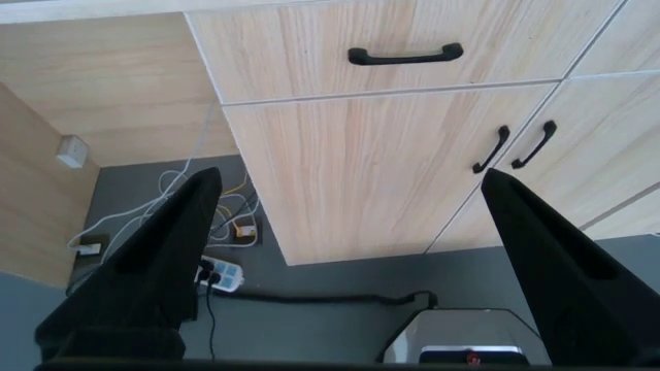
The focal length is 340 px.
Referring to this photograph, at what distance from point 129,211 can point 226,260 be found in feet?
1.238

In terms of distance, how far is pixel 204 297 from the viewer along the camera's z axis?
3.404ft

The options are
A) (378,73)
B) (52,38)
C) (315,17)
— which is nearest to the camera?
(315,17)

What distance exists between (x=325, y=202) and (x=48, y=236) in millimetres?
874

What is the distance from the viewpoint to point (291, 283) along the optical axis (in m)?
1.056

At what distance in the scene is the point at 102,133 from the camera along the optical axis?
1.090 meters

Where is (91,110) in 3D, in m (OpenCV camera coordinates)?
(-0.687, -0.224, 1.006)

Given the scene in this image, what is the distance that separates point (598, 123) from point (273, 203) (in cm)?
55.9

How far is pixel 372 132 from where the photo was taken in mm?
503

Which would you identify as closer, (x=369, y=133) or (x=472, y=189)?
(x=369, y=133)

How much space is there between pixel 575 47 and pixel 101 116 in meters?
1.148

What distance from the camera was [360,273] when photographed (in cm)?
106.9

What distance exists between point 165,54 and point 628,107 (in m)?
0.950

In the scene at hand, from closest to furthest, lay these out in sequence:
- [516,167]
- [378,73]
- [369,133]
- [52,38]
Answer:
1. [378,73]
2. [369,133]
3. [516,167]
4. [52,38]

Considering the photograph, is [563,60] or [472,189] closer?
[563,60]

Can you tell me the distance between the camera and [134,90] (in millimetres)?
959

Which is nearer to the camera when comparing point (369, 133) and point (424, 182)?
point (369, 133)

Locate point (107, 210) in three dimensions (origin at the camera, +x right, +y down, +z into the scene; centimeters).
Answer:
(-73.4, 7.6, 115.4)

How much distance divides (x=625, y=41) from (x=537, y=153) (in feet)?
0.761

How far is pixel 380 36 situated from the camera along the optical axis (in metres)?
0.361

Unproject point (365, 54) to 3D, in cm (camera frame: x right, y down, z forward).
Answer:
(4.0, -14.3, 37.0)

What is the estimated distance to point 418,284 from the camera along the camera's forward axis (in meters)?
1.052

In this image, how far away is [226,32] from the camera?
1.103ft
